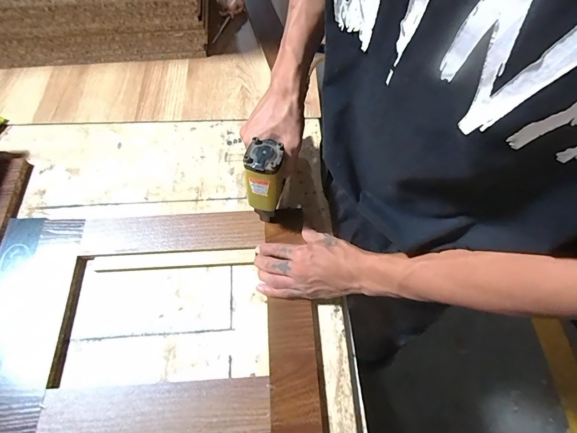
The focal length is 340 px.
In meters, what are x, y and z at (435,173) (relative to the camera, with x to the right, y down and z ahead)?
(0.117, -0.034, 0.270)

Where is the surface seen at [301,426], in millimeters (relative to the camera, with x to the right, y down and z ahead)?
(15, 247, 396)

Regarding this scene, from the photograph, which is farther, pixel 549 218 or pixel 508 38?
pixel 549 218

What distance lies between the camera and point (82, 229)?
501 millimetres

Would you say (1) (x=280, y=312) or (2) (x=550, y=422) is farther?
(2) (x=550, y=422)

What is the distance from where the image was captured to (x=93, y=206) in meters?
0.541

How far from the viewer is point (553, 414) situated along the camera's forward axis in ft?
3.742

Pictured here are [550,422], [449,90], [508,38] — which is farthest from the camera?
[550,422]

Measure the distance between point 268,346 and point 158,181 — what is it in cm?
32.3

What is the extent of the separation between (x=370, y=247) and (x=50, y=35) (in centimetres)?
69.5

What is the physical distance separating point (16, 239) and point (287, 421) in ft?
1.493

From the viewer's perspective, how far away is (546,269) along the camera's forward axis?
0.884 feet

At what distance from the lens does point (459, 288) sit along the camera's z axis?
1.060 ft

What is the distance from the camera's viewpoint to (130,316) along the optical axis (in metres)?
0.465

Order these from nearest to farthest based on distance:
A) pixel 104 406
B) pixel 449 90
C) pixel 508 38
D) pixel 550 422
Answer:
pixel 508 38 < pixel 449 90 < pixel 104 406 < pixel 550 422

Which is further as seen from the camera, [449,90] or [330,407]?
[330,407]

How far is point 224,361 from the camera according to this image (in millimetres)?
441

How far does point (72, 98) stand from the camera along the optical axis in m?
0.647

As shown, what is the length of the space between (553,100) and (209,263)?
1.412ft

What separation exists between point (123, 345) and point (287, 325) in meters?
0.218

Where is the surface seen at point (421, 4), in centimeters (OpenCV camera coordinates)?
(7.8, -12.4, 19.7)

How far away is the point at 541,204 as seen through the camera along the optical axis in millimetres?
239

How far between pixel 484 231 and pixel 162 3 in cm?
62.4
